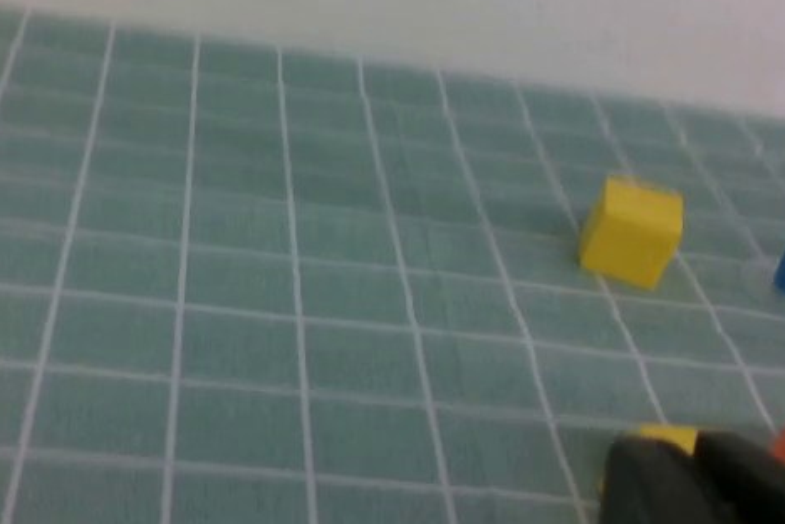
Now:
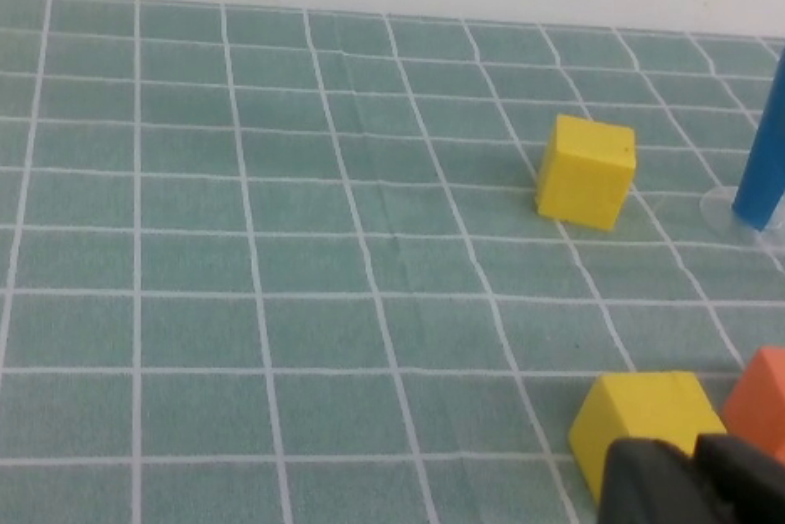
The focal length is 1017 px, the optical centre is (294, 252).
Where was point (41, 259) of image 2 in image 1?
[89, 264]
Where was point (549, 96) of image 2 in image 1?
[596, 161]
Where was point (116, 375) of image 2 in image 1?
[155, 382]
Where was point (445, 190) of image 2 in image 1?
[489, 237]
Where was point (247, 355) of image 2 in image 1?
[284, 375]
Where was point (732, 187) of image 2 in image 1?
[774, 258]
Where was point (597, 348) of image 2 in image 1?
[633, 401]
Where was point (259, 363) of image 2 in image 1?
[295, 384]
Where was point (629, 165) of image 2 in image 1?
[675, 229]
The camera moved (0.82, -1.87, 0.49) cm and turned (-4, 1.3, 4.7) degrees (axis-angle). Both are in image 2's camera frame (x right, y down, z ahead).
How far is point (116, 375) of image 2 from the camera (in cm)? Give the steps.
In image 1: (155, 382)
Lens distortion: small
Without the rotation = (155, 382) rotated by (4, -1.3, -4.7) degrees = (141, 323)
Parallax in y = 323 - 375 = -52 px
Pixels from centre = 323 - 252 = 71 px
Depth = (focal length * move down - pixels from centre * move ahead) / parallax = (1017 * (-1.87) - 71 * 0.49) / (-52) = (-1901.79 - 34.79) / (-52) = -1936.58 / (-52) = 37.2 cm
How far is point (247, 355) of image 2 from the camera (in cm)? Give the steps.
In image 1: (284, 375)
Lens distortion: small
Without the rotation = (284, 375) rotated by (4, -1.3, -4.7) degrees = (268, 305)
Parallax in y = 305 - 355 = -50 px
Pixels from centre = 305 - 252 = 53 px
Depth = (focal length * move down - pixels from centre * move ahead) / parallax = (1017 * (-1.87) - 53 * 0.49) / (-50) = (-1901.79 - 25.97) / (-50) = -1927.76 / (-50) = 38.6 cm
